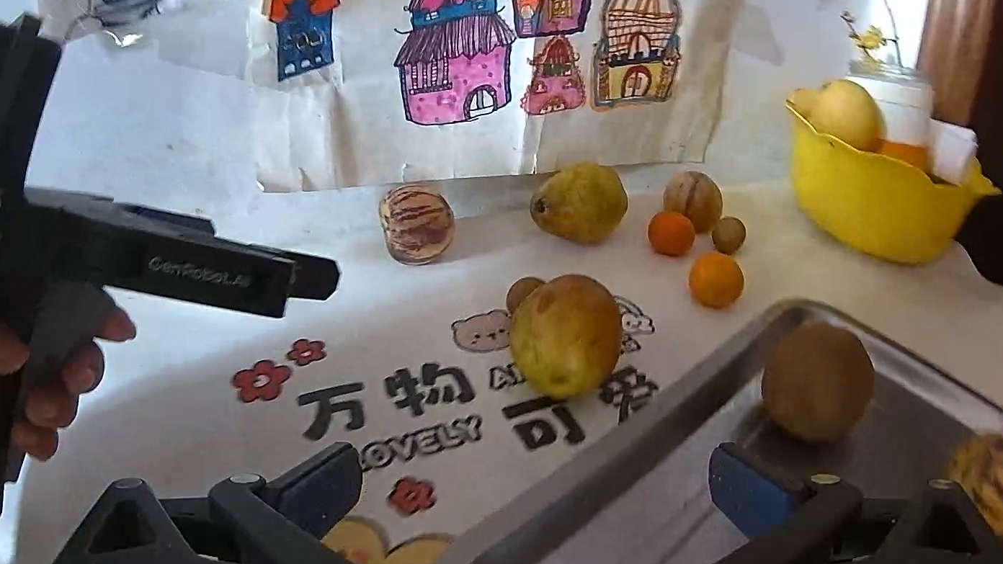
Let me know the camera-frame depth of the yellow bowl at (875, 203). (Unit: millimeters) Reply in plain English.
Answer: The yellow bowl at (875, 203) lies at roughly 357 mm from the camera.
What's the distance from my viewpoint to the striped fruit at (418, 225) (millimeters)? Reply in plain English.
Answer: The striped fruit at (418, 225) is at a depth of 323 mm.
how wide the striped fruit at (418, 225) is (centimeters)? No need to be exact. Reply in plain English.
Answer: The striped fruit at (418, 225) is roughly 4 cm across.
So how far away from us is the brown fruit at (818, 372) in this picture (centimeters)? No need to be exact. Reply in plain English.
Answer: The depth of the brown fruit at (818, 372) is 23 cm.
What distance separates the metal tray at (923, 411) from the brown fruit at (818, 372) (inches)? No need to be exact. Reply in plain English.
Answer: The distance separating the metal tray at (923, 411) and the brown fruit at (818, 372) is roughly 4 in.
